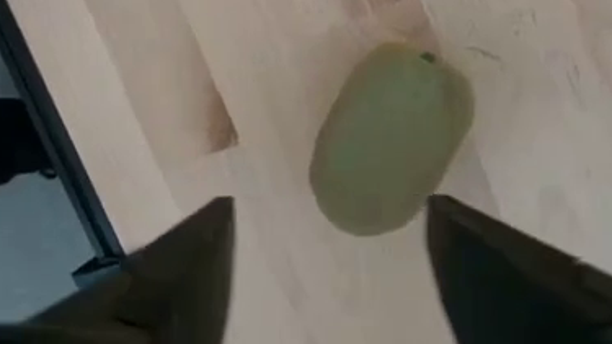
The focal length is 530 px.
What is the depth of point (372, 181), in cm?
16.6
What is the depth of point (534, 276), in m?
0.07
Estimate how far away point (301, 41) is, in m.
0.21
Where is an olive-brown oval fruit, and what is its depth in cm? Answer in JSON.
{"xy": [397, 124], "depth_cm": 16.3}
